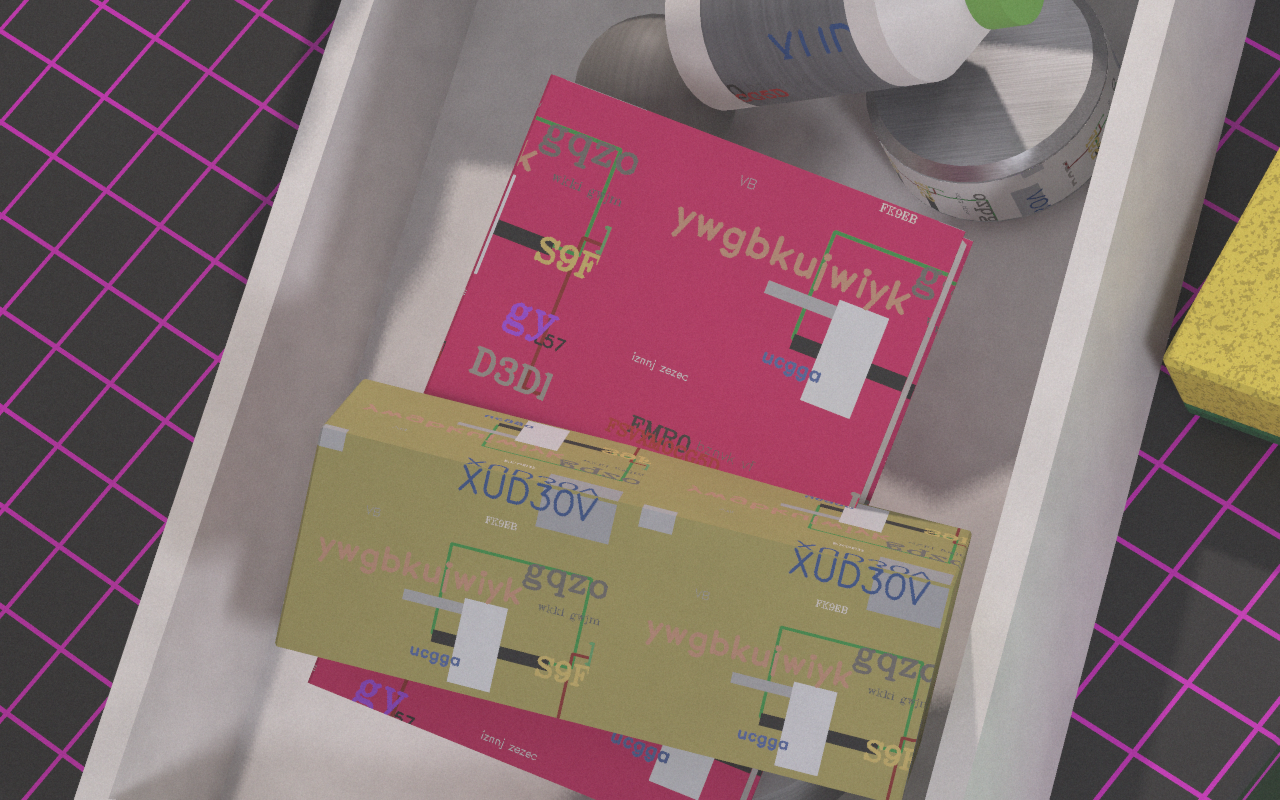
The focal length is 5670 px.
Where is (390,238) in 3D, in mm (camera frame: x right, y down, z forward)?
(-88, -57, 2003)

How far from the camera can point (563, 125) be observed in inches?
72.35

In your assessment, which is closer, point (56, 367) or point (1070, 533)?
point (1070, 533)

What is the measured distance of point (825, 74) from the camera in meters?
1.90

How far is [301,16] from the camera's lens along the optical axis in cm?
207.6

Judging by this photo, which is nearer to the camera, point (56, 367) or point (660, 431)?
point (660, 431)

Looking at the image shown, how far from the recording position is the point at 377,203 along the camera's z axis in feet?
6.53

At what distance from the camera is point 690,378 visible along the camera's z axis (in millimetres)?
1822

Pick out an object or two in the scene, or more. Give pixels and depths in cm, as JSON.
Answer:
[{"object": "box", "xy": [622, 589], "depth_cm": 176.1}]

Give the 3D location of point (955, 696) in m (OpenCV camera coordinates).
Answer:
(0.098, 0.093, 1.769)

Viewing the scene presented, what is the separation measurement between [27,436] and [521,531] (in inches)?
12.58

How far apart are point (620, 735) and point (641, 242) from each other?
159mm

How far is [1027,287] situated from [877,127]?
0.246ft

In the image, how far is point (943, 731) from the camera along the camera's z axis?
176.4 cm

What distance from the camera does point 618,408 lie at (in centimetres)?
182.5

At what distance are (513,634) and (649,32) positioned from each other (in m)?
0.27

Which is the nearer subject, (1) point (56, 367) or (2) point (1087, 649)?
(2) point (1087, 649)

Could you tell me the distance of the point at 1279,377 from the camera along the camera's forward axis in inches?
72.18
